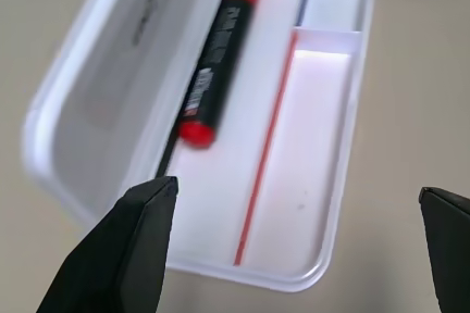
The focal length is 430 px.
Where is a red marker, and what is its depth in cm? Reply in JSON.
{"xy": [208, 89], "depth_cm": 21.8}
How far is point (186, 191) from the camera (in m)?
0.206
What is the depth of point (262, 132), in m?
0.217
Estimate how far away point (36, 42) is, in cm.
26.8
